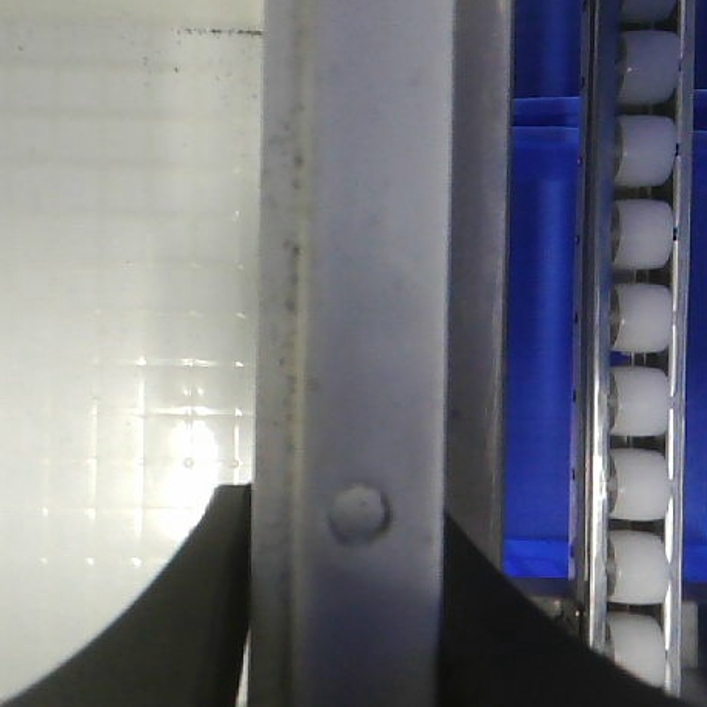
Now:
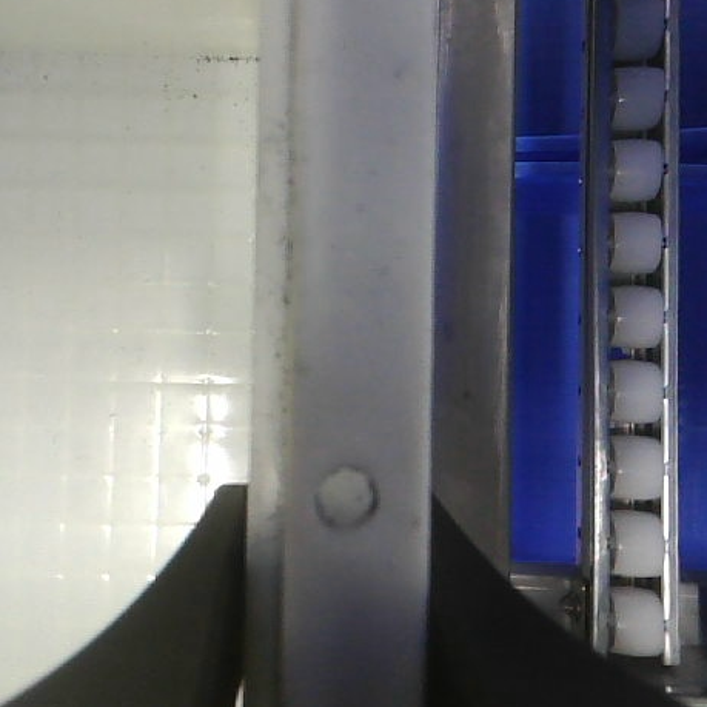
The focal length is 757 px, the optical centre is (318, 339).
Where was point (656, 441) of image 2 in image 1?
[660, 456]
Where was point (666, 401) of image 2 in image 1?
[671, 411]
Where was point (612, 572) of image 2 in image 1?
[610, 599]
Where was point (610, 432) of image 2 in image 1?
[610, 445]
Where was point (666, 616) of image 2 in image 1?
[667, 646]
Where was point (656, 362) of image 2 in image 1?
[662, 369]
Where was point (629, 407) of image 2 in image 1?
[631, 419]
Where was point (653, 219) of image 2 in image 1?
[662, 206]
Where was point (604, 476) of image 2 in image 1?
[603, 495]
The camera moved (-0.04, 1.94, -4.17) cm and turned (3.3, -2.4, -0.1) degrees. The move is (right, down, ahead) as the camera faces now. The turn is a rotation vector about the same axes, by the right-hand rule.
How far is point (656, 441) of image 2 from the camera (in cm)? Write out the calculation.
In image 1: (660, 456)
Lens distortion: small
Without the rotation = (660, 456) rotated by (-3.3, 2.4, 0.1) degrees = (703, 505)
Parallax in y = 505 - 441 = 64 px
Pixels from centre = 505 - 339 = 166 px
Depth = (focal length · move down - pixels from centre · move ahead) / parallax = (757 · 1.94 - 166 · (-4.17)) / 64 = (1468.58 - (-692.22)) / 64 = 2160.8 / 64 = 33.8 cm
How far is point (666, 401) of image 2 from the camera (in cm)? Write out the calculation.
In image 1: (671, 411)
Lens distortion: small
Without the rotation = (671, 411) rotated by (-3.3, 2.4, 0.1) degrees = (713, 458)
Parallax in y = 458 - 401 = 57 px
Pixels from centre = 458 - 339 = 119 px
Depth = (focal length · move down - pixels from centre · move ahead) / parallax = (757 · 1.94 - 119 · (-4.17)) / 57 = (1468.58 - (-496.23)) / 57 = 1964.81 / 57 = 34.5 cm
